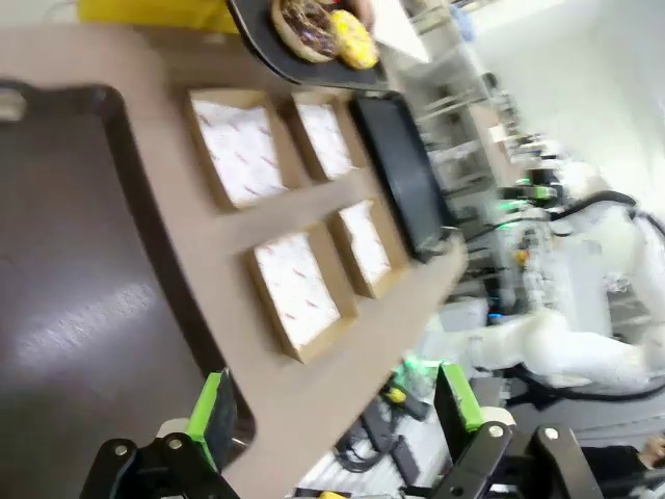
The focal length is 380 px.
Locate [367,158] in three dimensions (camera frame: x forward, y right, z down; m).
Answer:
(0.705, 0.069, -0.185)

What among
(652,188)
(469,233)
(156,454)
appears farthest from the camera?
(652,188)

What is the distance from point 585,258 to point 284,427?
2774 mm

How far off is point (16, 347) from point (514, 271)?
257.2 centimetres

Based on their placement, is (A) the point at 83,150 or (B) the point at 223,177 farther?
(B) the point at 223,177

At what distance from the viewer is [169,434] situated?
9.4 centimetres

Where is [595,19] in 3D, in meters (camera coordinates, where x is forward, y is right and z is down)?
(2.688, 2.806, -2.501)

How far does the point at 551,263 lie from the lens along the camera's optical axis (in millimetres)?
2429

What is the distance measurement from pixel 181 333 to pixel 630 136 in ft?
15.034

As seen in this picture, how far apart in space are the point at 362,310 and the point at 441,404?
0.459 metres

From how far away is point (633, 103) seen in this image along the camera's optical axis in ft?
9.372

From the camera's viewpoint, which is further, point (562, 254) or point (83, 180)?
point (562, 254)

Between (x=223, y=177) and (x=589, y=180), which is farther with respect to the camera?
(x=589, y=180)

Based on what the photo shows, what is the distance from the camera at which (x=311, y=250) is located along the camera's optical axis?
0.522 metres

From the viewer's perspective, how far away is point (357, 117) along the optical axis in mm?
701

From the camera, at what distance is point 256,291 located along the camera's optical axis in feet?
1.414

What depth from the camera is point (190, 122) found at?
1.327 ft

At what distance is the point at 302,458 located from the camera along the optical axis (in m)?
0.420

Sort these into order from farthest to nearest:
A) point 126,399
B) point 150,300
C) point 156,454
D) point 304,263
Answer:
point 304,263 → point 150,300 → point 126,399 → point 156,454

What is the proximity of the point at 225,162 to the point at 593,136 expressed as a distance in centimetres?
433.5

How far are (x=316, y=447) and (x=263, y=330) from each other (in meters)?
0.172

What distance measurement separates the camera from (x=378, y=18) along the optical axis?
106.8cm

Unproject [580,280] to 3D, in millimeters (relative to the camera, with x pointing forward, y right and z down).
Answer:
(2374, 1851, 188)
